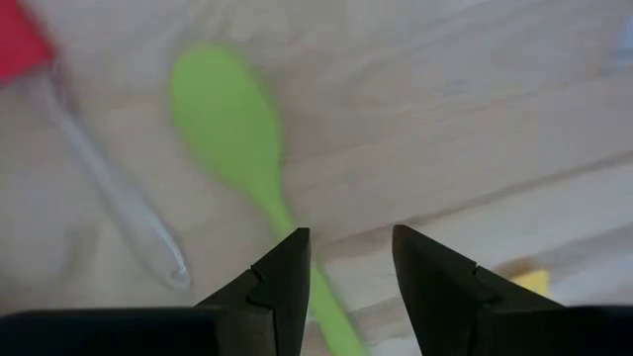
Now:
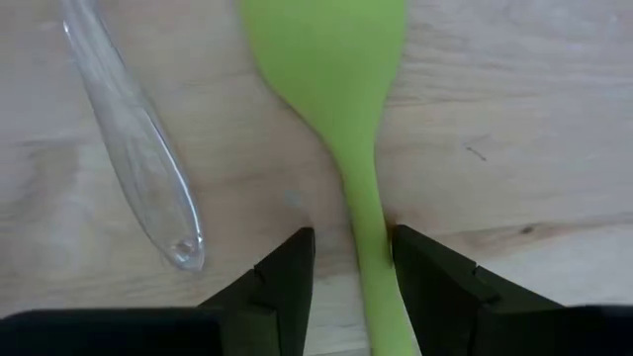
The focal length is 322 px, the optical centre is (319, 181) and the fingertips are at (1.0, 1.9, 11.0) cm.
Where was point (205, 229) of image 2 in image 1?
[187, 263]
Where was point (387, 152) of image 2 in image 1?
[290, 194]
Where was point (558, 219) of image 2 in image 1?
[425, 212]
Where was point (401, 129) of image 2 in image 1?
[295, 177]
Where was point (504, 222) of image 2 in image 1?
[387, 222]
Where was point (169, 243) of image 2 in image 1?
[165, 275]
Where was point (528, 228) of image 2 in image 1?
[409, 221]
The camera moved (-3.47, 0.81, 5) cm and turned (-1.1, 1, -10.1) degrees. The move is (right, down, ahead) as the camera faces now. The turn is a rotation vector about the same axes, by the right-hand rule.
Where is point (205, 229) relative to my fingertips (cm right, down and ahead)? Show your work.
Same point in image 1: (187, 263)
Lens distortion: small
With the camera's turn undone = (187, 263) rotated by (1.1, -1, 10.1) degrees = (169, 232)
Parallax in x = 169 − 205 = -36 px
Pixels from centre = 169 − 319 = -150 px
Depth = (focal length × move right − pixels from centre × move ahead) / parallax = (322 × (-3.47) − (-150) × 5) / (-36) = (-1117.34 − (-750)) / (-36) = -367.34 / (-36) = 10.2 cm
Right of the camera = (x − centre x) × depth / focal length = (205 − 319) × 10.2 / 322 = -3.6 cm
Down from the camera = (y − centre y) × depth / focal length = (229 − 181) × 10.2 / 322 = 1.5 cm
From the fingertips = (right, down, depth) − fingertips = (-3.6, 1.5, 10.2) − (1.0, 1.9, 11.0) = (-4.6, -0.4, -0.8) cm
Between the fingers? maybe
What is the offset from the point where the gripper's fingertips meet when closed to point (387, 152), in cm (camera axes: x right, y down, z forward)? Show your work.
Same point in image 1: (290, 194)
Lens distortion: small
With the camera's turn undone = (290, 194) rotated by (1.1, -1, 10.1) degrees = (283, 182)
Parallax in x = 283 − 387 = -104 px
Pixels from centre = 283 − 319 = -36 px
Depth = (focal length × move right − pixels from centre × move ahead) / parallax = (322 × (-3.47) − (-36) × 5) / (-104) = (-1117.34 − (-180)) / (-104) = -937.34 / (-104) = 9.0 cm
Right of the camera = (x − centre x) × depth / focal length = (387 − 319) × 9.0 / 322 = 1.9 cm
Down from the camera = (y − centre y) × depth / focal length = (152 − 181) × 9.0 / 322 = -0.8 cm
From the fingertips = (right, down, depth) − fingertips = (1.9, -0.8, 9.0) − (1.0, 1.9, 11.0) = (0.9, -2.7, -2.0) cm
Between the fingers? no
